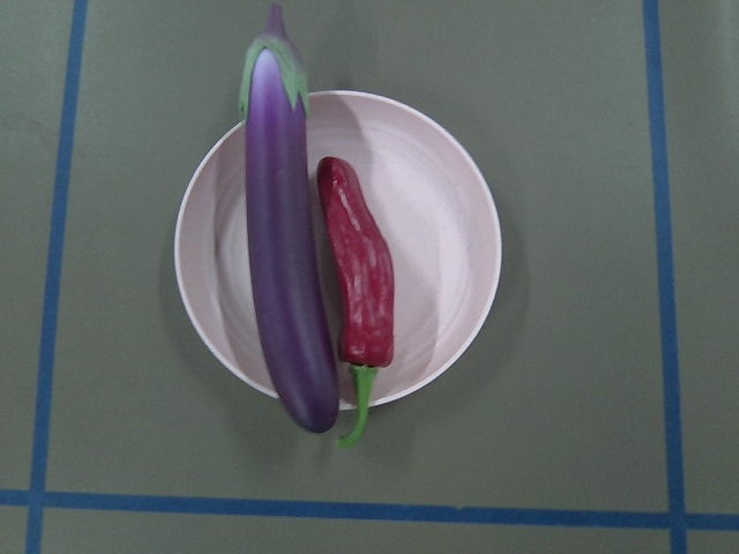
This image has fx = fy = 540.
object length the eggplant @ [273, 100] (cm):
22.6
